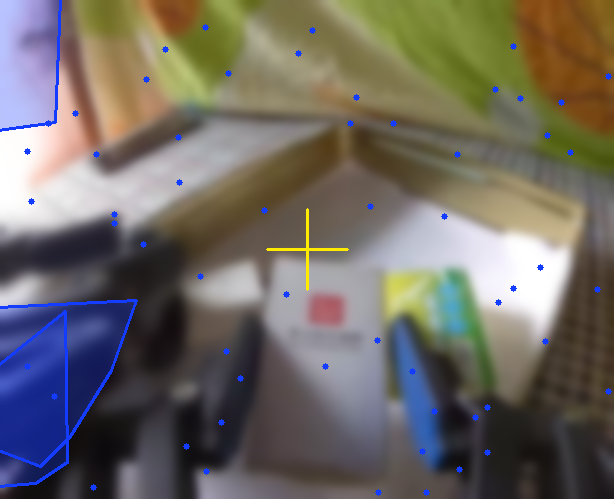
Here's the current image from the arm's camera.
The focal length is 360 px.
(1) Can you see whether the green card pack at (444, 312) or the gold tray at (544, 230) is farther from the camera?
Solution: the gold tray
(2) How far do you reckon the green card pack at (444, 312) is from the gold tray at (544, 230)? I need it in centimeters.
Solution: 10.9 centimeters
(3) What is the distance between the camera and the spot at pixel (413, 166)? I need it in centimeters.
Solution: 25.5 centimeters
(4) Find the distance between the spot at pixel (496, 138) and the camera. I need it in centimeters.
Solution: 33.2 centimeters
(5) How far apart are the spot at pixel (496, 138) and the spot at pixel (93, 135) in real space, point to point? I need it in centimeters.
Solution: 70.8 centimeters
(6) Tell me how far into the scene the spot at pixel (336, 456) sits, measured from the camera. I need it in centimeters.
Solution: 8.5 centimeters
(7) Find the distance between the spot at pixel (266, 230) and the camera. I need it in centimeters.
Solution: 24.5 centimeters
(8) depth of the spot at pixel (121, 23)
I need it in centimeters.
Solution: 45.3 centimeters
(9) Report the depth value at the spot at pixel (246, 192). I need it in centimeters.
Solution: 23.8 centimeters
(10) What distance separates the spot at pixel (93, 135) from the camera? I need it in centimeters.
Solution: 61.8 centimeters
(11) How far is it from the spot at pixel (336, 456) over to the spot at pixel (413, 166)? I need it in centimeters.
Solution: 21.8 centimeters
